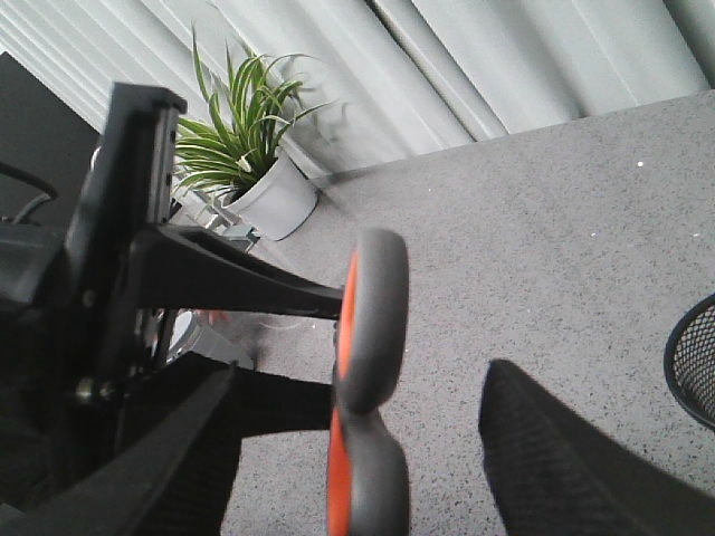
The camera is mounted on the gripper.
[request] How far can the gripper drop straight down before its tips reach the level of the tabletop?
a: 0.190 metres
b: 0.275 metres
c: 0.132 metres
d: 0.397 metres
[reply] b
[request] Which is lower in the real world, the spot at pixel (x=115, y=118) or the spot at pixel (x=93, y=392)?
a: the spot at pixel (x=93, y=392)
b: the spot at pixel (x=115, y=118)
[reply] a
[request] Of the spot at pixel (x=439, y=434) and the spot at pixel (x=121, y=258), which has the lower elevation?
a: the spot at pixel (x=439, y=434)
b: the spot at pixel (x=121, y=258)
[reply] a
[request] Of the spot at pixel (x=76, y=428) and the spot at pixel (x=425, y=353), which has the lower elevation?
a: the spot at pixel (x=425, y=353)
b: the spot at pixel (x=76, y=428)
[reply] a
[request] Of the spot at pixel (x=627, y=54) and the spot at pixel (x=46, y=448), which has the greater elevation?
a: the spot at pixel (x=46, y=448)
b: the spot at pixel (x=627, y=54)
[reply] a
